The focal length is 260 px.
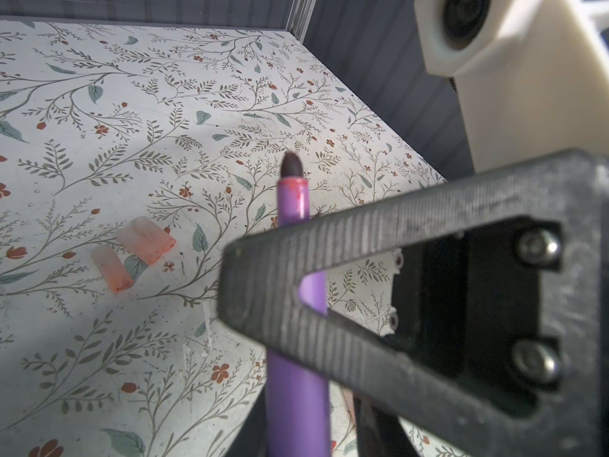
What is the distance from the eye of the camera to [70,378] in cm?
18.9

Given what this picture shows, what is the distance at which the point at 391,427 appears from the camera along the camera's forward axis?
0.062 meters

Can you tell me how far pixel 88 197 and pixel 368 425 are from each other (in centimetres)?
30.3

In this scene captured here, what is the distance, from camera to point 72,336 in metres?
0.201

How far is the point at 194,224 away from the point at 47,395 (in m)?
0.157

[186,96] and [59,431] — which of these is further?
[186,96]

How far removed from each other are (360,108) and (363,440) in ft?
1.987

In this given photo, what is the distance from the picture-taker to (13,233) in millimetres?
223

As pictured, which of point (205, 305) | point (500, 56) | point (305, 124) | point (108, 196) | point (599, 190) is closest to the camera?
point (599, 190)

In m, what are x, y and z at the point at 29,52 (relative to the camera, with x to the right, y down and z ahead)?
(-0.321, -0.193, 0.326)

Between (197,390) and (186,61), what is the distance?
1.454 ft

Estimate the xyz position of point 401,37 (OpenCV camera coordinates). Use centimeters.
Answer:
(21.4, -39.0, 55.6)

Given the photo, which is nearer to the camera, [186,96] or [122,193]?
[122,193]

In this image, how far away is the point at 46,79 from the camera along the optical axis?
0.314 m

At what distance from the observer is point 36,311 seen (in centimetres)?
20.2

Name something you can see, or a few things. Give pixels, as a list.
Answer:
- purple pen [296, 401]

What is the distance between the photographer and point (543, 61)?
66 mm

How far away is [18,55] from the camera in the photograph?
1.044 ft
